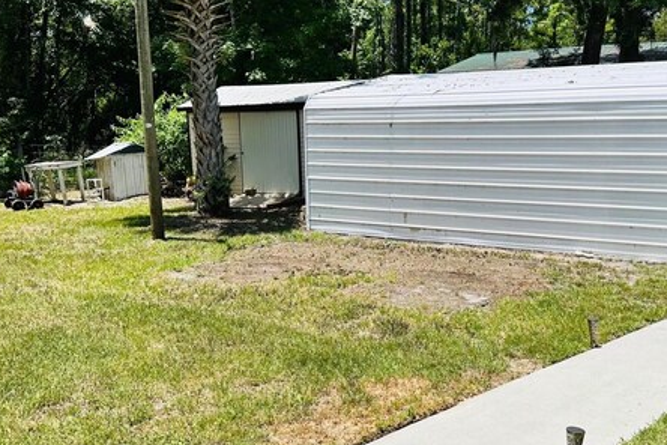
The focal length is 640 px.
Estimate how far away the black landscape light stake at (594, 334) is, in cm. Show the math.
Edge pixels: (592, 316), (595, 348)
Actual size ≈ 26.2 cm
Size in the image = √((595 − 592)² + (348 − 316)²) = 32 px
Distance from the camera = focal length × actual size ÷ size in the image = 640 × 26.2 ÷ 32 = 524.0 cm
